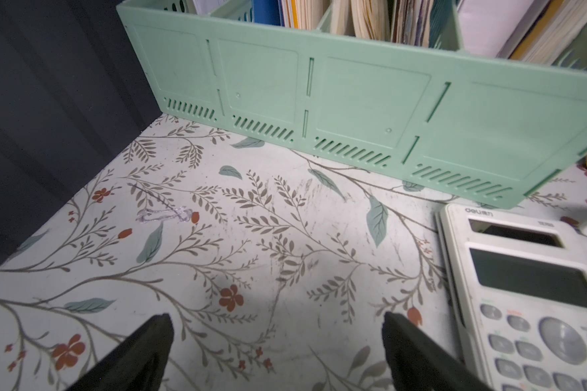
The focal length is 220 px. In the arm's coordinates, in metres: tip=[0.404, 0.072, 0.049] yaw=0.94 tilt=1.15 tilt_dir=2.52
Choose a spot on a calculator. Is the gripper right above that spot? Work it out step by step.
Calculator: at (516, 260)
Spot straight below the gripper: (274, 340)
Gap right in the image ≈ 0.142 m
Gap up in the image ≈ 0.036 m
Image right, in the arm's axes = (cos(yaw), sin(yaw)) = (cos(0.94), sin(0.94)) = (0.590, 0.808)
Image up, in the arm's axes = (-sin(yaw), cos(yaw)) = (-0.808, 0.590)
Move = gap right × image right + gap up × image up = 0.142 × (0.590, 0.808) + 0.036 × (-0.808, 0.590) = (0.055, 0.136) m
Goal = tip + move = (0.404, 0.072) + (0.055, 0.136) = (0.459, 0.208) m
Distance to move = √(0.055² + 0.136²) = 0.147 m
Lined up (within 0.02 m)? 0.147 ≥ 0.02, so no
